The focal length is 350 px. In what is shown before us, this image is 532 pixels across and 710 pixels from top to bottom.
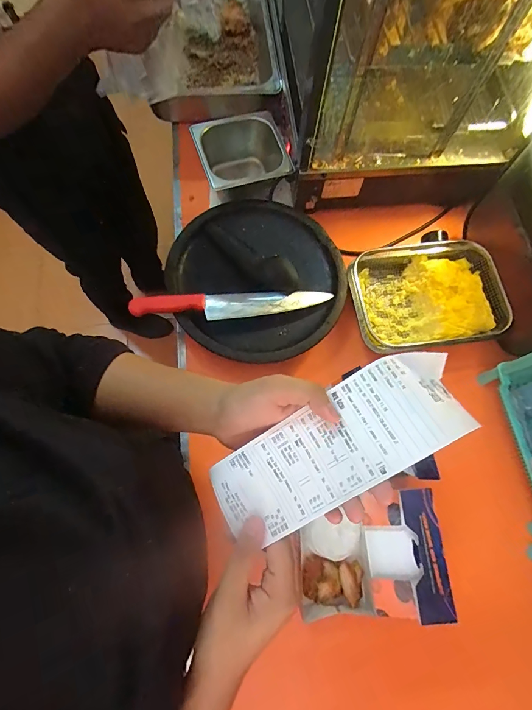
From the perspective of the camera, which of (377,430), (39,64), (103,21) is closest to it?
(377,430)

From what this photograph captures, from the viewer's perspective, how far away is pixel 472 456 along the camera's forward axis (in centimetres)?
70.1

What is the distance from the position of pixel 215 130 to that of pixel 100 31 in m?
0.354

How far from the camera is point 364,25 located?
472 mm

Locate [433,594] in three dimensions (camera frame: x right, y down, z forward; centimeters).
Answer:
(23.7, 33.8, 49.2)

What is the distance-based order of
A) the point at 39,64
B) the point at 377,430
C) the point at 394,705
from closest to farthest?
the point at 377,430, the point at 39,64, the point at 394,705

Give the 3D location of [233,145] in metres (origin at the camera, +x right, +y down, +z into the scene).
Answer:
(-0.073, -0.468, 0.778)

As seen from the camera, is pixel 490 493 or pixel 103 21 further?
pixel 490 493

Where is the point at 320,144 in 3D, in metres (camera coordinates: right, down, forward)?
(0.098, -0.379, 0.628)

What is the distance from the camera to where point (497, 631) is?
554 mm

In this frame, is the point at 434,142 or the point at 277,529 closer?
the point at 277,529

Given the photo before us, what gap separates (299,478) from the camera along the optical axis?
0.283 meters

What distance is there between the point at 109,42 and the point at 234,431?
1.649 ft

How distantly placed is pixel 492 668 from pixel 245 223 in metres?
0.860

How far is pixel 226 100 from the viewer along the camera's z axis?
809mm

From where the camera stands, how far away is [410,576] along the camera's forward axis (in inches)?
20.02

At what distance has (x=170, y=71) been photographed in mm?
539

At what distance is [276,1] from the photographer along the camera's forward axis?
2.770 feet

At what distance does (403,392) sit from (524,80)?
2.387 ft

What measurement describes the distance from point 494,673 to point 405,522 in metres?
0.259

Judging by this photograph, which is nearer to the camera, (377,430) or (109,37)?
(377,430)

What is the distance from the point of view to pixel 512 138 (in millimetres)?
693

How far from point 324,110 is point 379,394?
524mm
